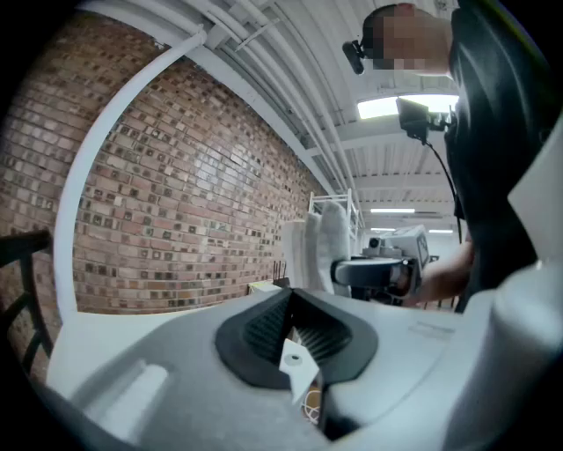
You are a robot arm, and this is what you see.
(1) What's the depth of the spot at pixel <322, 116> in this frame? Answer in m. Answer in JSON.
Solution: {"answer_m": 1.655}
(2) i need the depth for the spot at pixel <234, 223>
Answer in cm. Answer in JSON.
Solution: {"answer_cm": 105.0}
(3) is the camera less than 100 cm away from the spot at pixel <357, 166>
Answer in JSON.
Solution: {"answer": false}
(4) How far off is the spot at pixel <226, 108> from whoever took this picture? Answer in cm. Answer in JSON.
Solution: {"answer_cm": 89.7}
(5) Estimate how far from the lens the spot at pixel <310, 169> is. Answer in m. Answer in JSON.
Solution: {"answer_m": 2.152}
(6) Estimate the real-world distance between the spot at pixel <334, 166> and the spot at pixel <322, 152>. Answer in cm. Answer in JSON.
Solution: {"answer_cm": 44.2}
